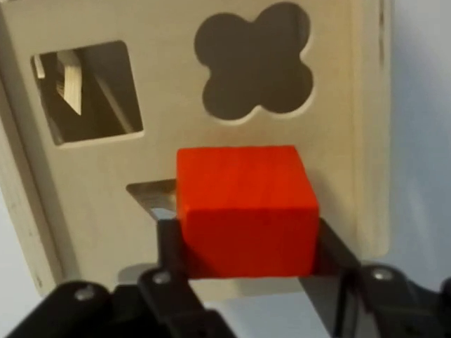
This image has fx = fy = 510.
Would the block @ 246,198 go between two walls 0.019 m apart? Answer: no
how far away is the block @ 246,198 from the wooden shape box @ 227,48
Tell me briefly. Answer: Roughly 0.058 m.
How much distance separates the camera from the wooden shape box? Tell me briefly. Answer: About 0.181 m.
